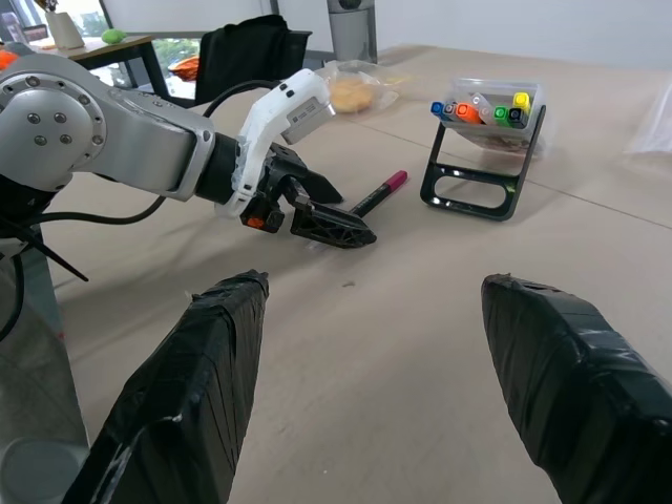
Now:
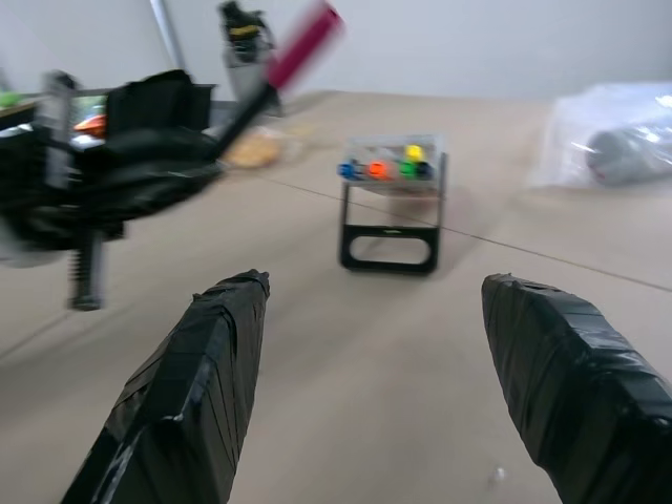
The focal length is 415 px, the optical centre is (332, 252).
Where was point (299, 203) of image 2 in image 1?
[389, 146]
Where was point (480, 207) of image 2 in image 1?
[572, 166]
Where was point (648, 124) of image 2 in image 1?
out of view
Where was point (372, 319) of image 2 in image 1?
[451, 251]
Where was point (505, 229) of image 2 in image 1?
[596, 189]
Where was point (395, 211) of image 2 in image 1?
[487, 164]
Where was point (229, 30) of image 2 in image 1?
out of view
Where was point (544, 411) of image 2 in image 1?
on the gripper
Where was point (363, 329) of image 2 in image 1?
[442, 257]
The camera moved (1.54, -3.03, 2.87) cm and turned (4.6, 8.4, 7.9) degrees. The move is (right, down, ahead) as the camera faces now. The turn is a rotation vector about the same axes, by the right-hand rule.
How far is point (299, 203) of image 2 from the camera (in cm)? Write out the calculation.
Same point in image 1: (389, 146)
Lens distortion: small
Without the rotation = (389, 146) rotated by (-4.6, -8.4, -7.9) degrees = (315, 179)
Shift in y = 179 - 203 = -24 px
Pixels from centre = 179 - 252 = -73 px
Depth = (focal length · move down - pixels from centre · move ahead) / shift = (415 · (-3.03) - (-73) · 2.87) / (-24) = (-1257.45 - (-209.51)) / (-24) = -1047.94 / (-24) = 43.7 cm
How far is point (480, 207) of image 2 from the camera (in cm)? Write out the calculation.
Same point in image 1: (572, 166)
Lens distortion: small
Without the rotation = (572, 166) rotated by (-4.6, -8.4, -7.9) degrees = (484, 179)
Shift in y = 179 - 207 = -28 px
Pixels from centre = 179 - 252 = -73 px
Depth = (focal length · move down - pixels from centre · move ahead) / shift = (415 · (-3.03) - (-73) · 2.87) / (-28) = (-1257.45 - (-209.51)) / (-28) = -1047.94 / (-28) = 37.4 cm
